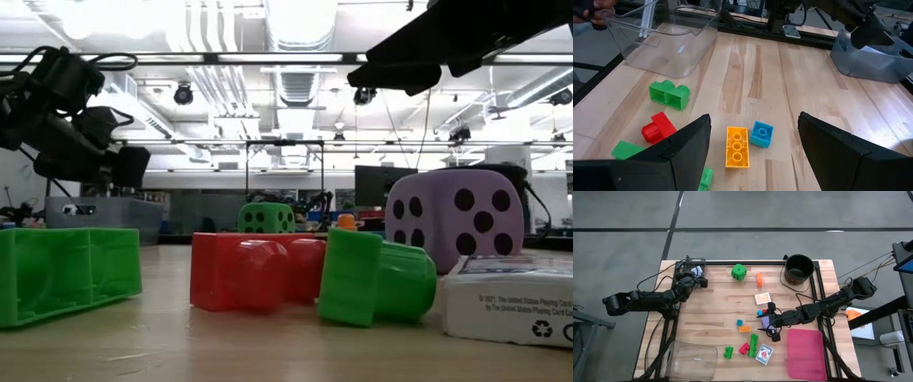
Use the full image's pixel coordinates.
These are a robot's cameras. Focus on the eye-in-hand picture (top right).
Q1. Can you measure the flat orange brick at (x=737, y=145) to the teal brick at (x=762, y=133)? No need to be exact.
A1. 5 cm

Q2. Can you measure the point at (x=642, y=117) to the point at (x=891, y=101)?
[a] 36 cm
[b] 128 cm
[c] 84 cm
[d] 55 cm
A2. [d] 55 cm

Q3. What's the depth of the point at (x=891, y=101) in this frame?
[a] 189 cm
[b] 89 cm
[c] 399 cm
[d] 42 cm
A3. [d] 42 cm

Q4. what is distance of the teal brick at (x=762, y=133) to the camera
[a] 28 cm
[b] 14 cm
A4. [a] 28 cm

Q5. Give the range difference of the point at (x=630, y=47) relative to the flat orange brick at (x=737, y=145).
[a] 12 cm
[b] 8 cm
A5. [b] 8 cm

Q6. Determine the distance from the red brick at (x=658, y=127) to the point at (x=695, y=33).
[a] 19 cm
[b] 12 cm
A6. [a] 19 cm

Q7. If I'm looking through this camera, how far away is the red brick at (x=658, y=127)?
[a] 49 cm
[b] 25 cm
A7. [b] 25 cm

